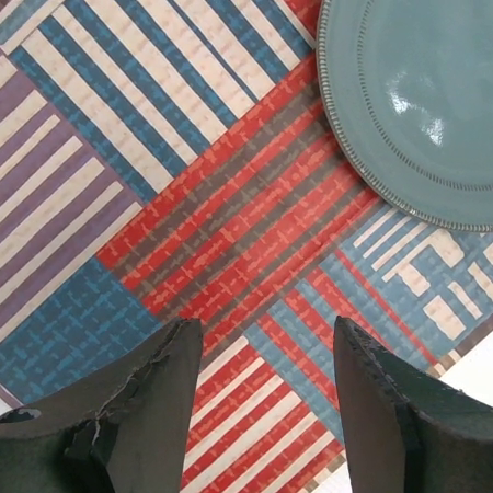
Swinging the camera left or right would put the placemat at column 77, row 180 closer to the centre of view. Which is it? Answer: left
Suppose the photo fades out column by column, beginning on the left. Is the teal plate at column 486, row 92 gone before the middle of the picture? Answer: no
